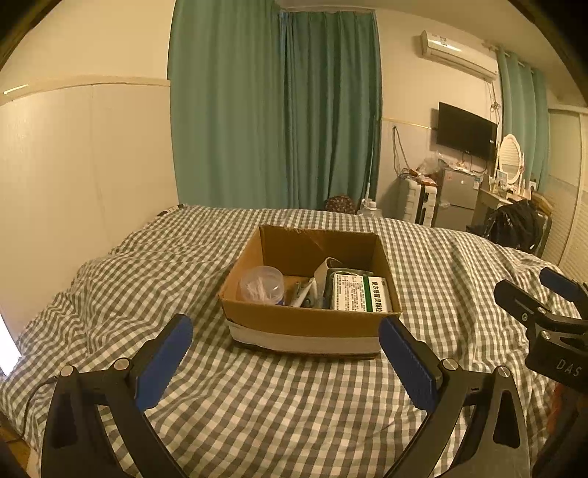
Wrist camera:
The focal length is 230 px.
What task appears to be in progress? Packing or unpacking a box
Is the white-and-green medicine carton at x=361, y=293 nearer to the camera than the grey-and-white checked cover at x=257, y=397, or the other way round? The grey-and-white checked cover.
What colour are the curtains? The curtains are green with a bluish tint.
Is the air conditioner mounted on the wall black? No, the wall-mounted air conditioner is white.
Along the viewing direction, how far away is the open cardboard box at x=301, y=325? 253 mm.
